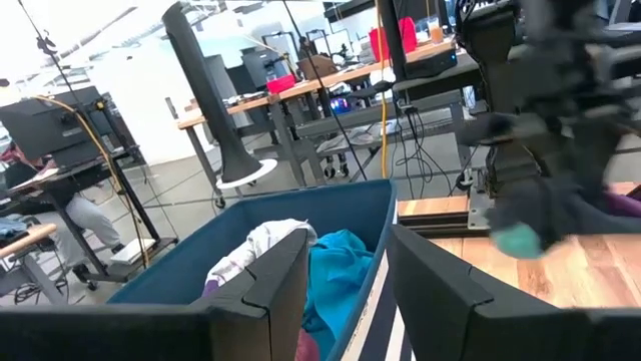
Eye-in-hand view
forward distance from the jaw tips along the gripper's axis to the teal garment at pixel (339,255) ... 9 inches
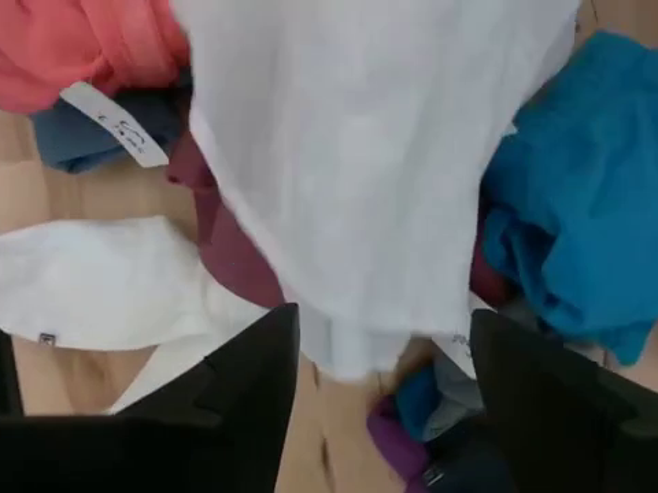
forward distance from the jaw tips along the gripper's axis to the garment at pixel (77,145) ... 6 inches
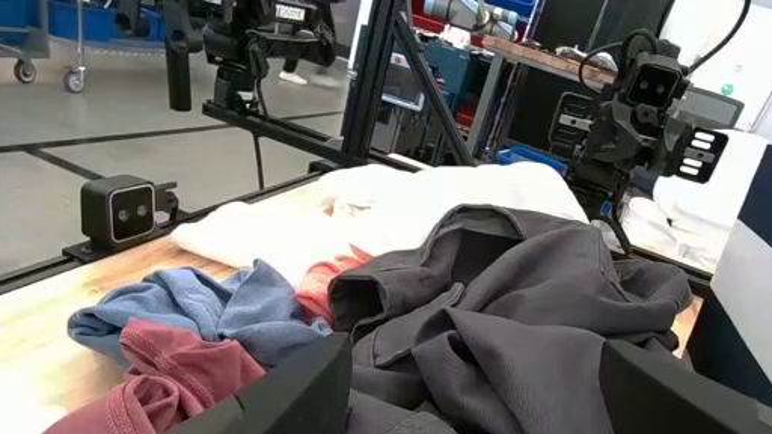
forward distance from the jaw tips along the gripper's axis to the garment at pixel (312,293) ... 9 inches
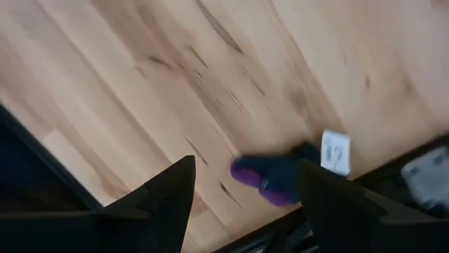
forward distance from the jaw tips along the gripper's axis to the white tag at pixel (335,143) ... 6 inches
